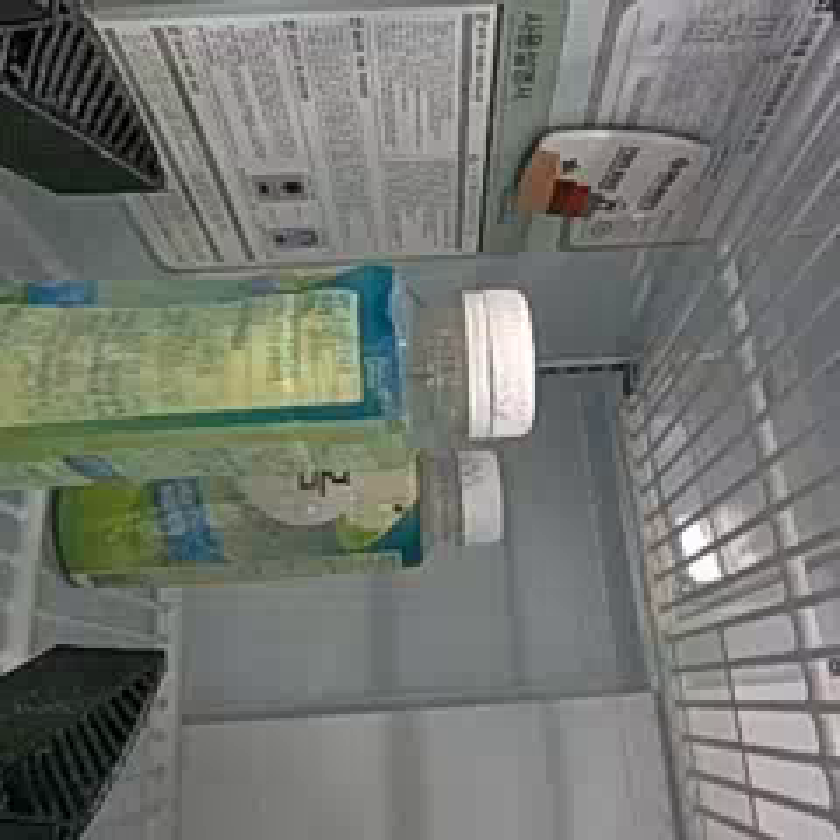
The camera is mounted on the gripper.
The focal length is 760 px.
> After rotating the image 180 degrees, would the bottle seen at 180,533 be shown higher than the cap seen at 498,313?
yes
> If the bottle seen at 180,533's image x-coordinate (increasing rightward) were mistakenly reported using the cap seen at 498,313's, would the value be too small or too large?
too large
> Which way, right or left, should the view swing so the shot moves off the bottle seen at 180,533 and onto the cap seen at 498,313?
right
> If a banner gradually covered the image from the top down, which of the bottle seen at 180,533 or the cap seen at 498,313 would be hidden first?
the cap
> To bring the camera into contact with one of the bottle seen at 180,533 or the cap seen at 498,313, which needs more travel?
the bottle
> If someone said the cap seen at 498,313 is nearer the camera than the bottle seen at 180,533, would they be wrong or right?
right
